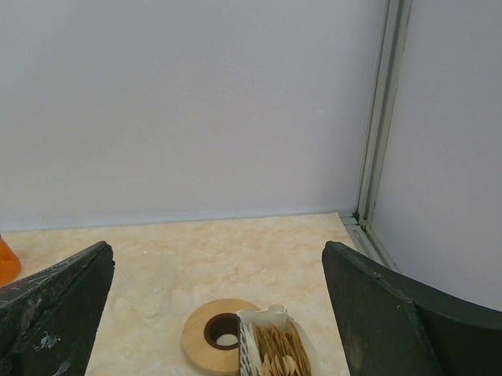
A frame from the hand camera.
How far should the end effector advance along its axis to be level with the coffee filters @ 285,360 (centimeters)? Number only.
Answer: 1.9
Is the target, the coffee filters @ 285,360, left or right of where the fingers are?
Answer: right
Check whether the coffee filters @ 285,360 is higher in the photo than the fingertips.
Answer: no
